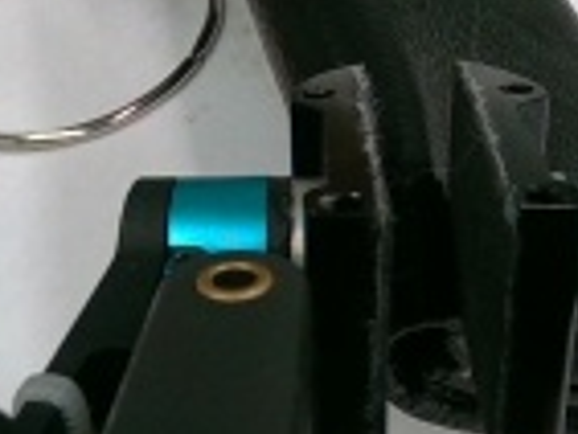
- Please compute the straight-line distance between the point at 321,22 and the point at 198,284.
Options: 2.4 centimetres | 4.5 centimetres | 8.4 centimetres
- 8.4 centimetres
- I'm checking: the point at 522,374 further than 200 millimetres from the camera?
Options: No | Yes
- No
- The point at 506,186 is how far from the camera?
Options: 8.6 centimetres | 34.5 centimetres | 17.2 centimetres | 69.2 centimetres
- 8.6 centimetres
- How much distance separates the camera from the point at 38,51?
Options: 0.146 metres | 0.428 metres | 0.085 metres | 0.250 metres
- 0.250 metres
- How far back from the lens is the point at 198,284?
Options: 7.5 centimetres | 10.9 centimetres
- 7.5 centimetres
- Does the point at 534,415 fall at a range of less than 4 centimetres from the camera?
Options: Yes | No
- No
